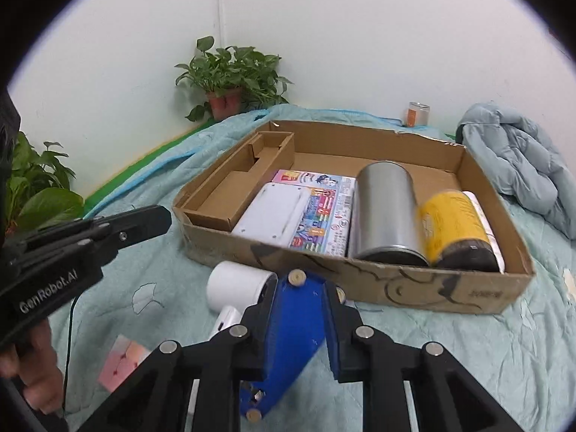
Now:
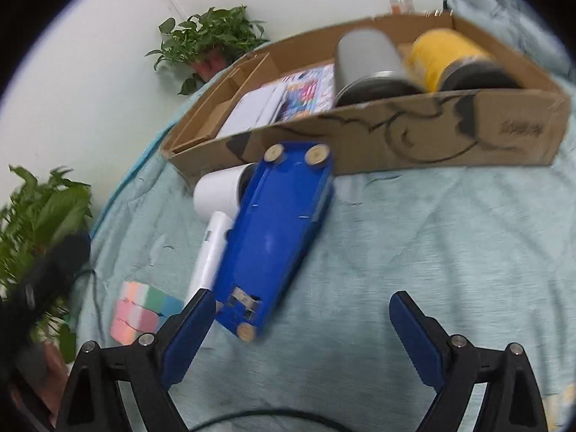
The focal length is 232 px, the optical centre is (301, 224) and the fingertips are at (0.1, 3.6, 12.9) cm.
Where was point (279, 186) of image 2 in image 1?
[296, 305]
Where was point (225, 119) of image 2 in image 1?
[246, 206]
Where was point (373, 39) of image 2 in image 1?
[399, 189]
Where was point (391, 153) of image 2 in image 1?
[384, 295]
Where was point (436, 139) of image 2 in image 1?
[419, 293]
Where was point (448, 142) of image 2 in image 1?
[428, 296]
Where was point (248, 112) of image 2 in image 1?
[272, 212]
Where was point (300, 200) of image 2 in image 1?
[313, 327]
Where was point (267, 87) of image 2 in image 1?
[291, 187]
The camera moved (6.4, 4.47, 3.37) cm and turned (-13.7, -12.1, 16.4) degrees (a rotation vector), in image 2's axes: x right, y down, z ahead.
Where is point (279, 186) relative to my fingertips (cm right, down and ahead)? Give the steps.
In image 1: (296, 305)
Lens distortion: small
Corrected for the turn = (296, 305) rotated by (13.7, 12.1, -16.4) degrees = (359, 240)
Shift in x = 359 - 279 = 80 px
Pixels from centre = 359 - 301 = 58 px
Depth = (focal length * move right - pixels from centre * move ahead) / shift = (232 * 6.4 - 58 * 3.37) / 80 = (1484.8 - 195.46) / 80 = 1289.34 / 80 = 16.1 cm
Right of the camera = (x - centre x) * depth / focal length = (279 - 301) * 16.1 / 232 = -1.5 cm
Down from the camera = (y - centre y) * depth / focal length = (186 - 224) * 16.1 / 232 = -2.6 cm
Offset = (right, down, depth) - fingertips = (-1.5, -2.6, 16.1) - (0.1, 3.6, 12.9) = (-1.6, -6.2, 3.2) cm
Between the fingers? no
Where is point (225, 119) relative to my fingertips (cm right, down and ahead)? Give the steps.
In image 1: (246, 206)
Lens distortion: too large to triangulate
Depth ≈ 24.3 cm
Right of the camera ≈ -9.0 cm
Down from the camera ≈ -12.5 cm
Offset = (right, down, depth) - fingertips = (-9.0, -12.5, 24.3) - (0.1, 3.6, 12.9) = (-9.1, -16.1, 11.4) cm
Between the fingers? no
